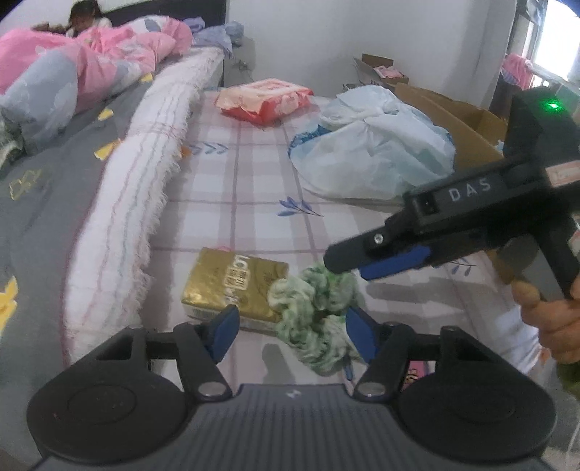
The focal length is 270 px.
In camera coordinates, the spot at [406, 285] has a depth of 25.3 cm.
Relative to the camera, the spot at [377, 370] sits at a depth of 6.9 cm.
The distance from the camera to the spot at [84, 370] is 5.4 cm.
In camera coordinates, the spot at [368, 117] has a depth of 30.4 cm.
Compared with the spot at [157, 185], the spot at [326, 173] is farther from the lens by 6.4 cm.
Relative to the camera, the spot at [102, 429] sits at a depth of 3.7 cm.
